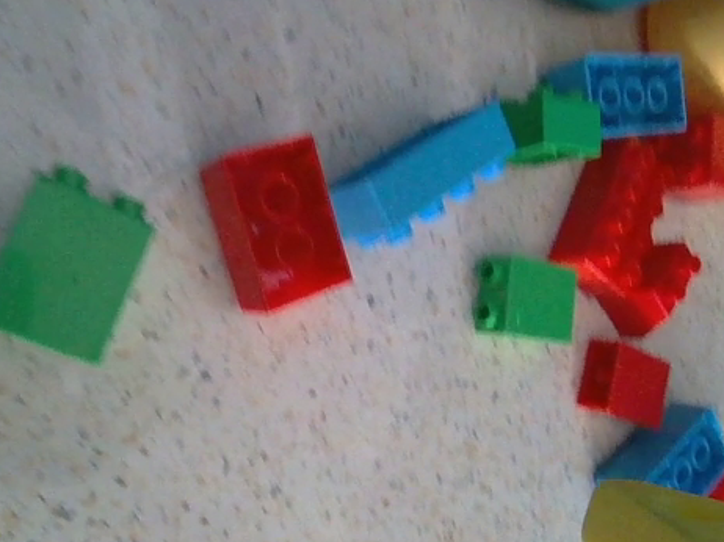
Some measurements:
Q: To pass between the green lego at (x=60, y=279) and the blue lego at (x=638, y=90) without going around either, which side of the green lego at (x=60, y=279) should the fingers skim past, right or left? Answer in JSON.
A: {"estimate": "right"}
Q: Would pushing the green brick at (x=553, y=126) toward the green lego at (x=60, y=279) send it rightward in this image? Answer in JSON.
A: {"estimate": "no"}
Q: Suppose the blue lego at (x=638, y=90) gets nudged to the left in the picture; would it end up more centred? Answer in JSON.
A: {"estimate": "yes"}
Q: When rendering a z-buffer whose values increase with distance from the camera, which has the larger value, the green lego at (x=60, y=279) or the blue lego at (x=638, y=90)? Answer in JSON.
A: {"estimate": "the blue lego"}
Q: Would the lens need a longer focus distance for the blue lego at (x=638, y=90) than for the green lego at (x=60, y=279)? Answer in JSON.
A: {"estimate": "yes"}
